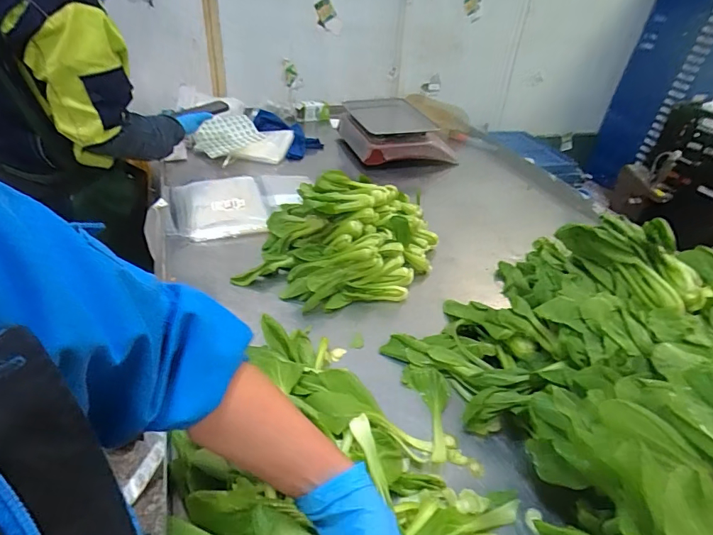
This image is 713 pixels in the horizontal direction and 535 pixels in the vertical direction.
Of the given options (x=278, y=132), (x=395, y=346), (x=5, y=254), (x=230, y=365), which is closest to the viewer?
(x=5, y=254)

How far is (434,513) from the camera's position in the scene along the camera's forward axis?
1.633 ft

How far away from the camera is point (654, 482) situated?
1.188ft

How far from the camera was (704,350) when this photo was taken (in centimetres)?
52.4

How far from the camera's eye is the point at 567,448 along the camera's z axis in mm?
487

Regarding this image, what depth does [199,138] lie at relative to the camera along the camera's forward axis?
4.515 feet

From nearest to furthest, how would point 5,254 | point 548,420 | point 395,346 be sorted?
point 5,254 < point 548,420 < point 395,346

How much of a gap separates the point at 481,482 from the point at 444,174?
101.2 cm

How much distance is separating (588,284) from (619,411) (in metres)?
0.261

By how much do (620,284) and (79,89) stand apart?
1016 millimetres

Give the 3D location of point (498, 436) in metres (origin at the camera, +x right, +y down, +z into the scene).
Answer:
(0.200, 0.238, 0.608)

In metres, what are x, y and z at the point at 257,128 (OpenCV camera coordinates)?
(-0.335, -0.471, 1.462)

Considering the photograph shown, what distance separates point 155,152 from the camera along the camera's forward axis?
40.53 inches

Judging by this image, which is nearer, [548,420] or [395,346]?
[548,420]

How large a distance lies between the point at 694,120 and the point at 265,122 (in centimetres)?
168.3

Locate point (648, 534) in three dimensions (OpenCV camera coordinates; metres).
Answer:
(0.251, 0.230, 0.371)

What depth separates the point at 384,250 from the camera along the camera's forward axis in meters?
0.834

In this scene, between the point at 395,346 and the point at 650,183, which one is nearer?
the point at 395,346

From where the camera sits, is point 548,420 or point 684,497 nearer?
point 684,497

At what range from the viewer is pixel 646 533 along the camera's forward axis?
1.225 ft

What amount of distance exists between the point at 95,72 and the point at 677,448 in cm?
106.7

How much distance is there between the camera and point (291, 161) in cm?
135.3

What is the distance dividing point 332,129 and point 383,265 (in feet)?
2.963
